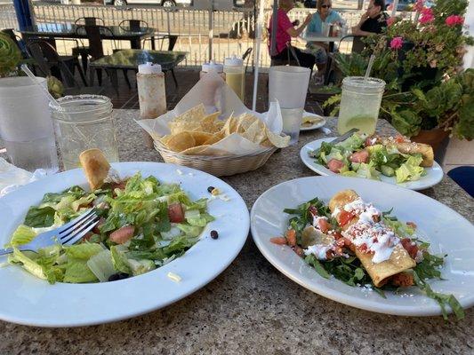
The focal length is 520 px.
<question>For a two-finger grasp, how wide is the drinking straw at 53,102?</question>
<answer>0.7 cm.</answer>
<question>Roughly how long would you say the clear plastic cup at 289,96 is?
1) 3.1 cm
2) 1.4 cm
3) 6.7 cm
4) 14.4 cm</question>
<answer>4</answer>
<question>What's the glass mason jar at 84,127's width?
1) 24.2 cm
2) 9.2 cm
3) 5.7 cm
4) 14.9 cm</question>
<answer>2</answer>
